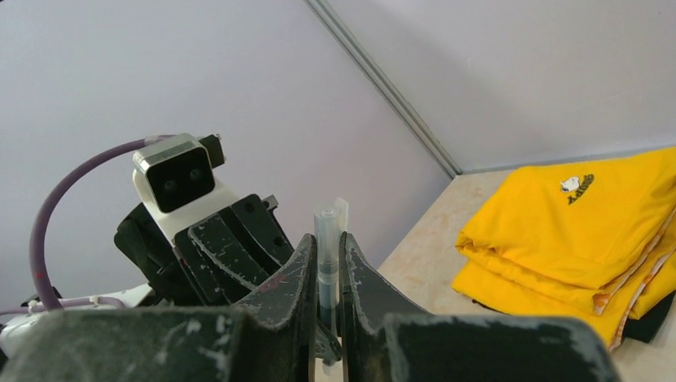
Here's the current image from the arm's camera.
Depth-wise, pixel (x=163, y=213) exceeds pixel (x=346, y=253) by 4.8 inches.
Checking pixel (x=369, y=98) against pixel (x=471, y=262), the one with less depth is pixel (x=471, y=262).
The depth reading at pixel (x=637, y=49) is 18.8 inches.
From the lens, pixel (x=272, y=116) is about 33.0 inches away.
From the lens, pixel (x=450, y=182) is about 39.1 inches away.
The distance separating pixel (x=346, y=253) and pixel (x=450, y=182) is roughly 36.7 inches.
